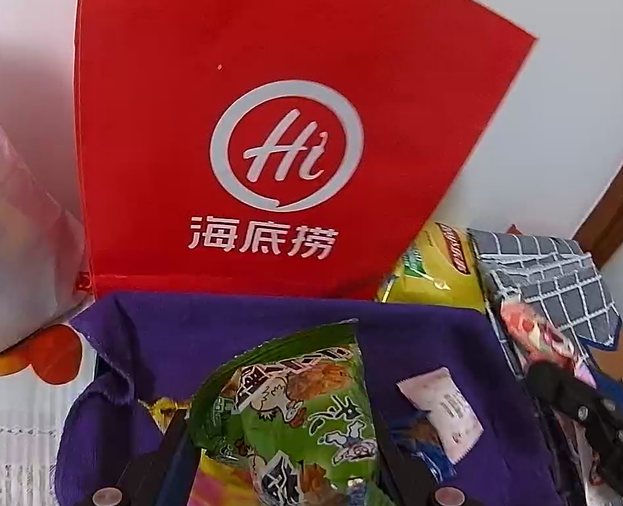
Along the camera's viewing axis, pixel (213, 272) is 26.6 centimetres out.
Along the camera's viewing axis, pixel (211, 184) is 21.8 centimetres out.
Along the camera's viewing axis, pixel (464, 422) is 28.3 centimetres out.
Along the camera's viewing axis, pixel (284, 451) is 8.4 centimetres out.
Along the camera's viewing axis, pixel (328, 348) is 12.0 centimetres out.
Along the camera's viewing axis, pixel (543, 475) is 24.8 centimetres out.
Pixel (459, 76) sits 19.6 centimetres from the camera.
Taking depth into account, pixel (213, 272) and pixel (543, 475) are 30.1 centimetres apart.
